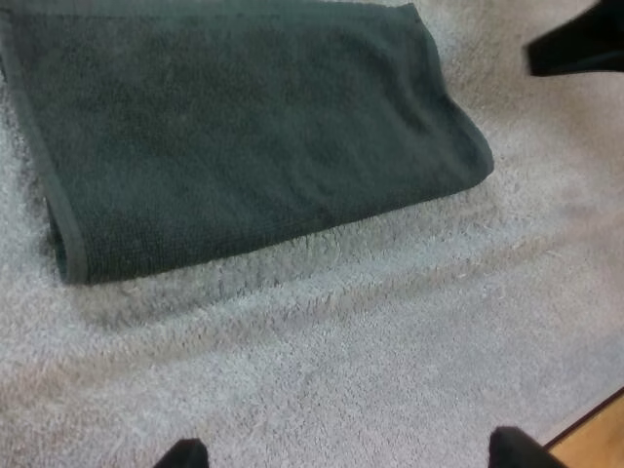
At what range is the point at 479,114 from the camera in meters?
0.48

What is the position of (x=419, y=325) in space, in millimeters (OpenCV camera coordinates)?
(63, 54, 396)

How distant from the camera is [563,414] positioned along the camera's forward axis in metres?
0.45

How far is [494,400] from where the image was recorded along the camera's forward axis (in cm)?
41.5

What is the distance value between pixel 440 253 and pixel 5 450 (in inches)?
11.24

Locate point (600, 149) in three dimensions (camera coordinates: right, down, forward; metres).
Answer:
(0.259, -0.090, 0.565)

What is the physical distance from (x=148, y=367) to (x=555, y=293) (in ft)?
1.07

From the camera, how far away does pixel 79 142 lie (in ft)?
1.00

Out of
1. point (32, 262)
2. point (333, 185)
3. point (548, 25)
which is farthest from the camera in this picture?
point (548, 25)

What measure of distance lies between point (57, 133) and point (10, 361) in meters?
0.11

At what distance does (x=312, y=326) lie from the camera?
0.35 metres

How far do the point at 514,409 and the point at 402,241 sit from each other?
14.5 centimetres

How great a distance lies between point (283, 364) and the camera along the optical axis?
33.7cm

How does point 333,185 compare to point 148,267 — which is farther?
point 333,185

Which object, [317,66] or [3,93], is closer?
[3,93]

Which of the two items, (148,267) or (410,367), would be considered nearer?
(148,267)

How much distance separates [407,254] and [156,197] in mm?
173

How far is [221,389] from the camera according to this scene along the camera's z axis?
1.032 feet

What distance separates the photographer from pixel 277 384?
33.2 centimetres

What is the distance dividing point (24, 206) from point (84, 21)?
0.362 feet

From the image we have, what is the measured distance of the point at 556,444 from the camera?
43.3 cm

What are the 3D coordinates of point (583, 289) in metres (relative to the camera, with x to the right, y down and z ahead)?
(0.215, 0.037, 0.499)

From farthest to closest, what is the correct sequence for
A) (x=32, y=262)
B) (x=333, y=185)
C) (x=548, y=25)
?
(x=548, y=25), (x=333, y=185), (x=32, y=262)
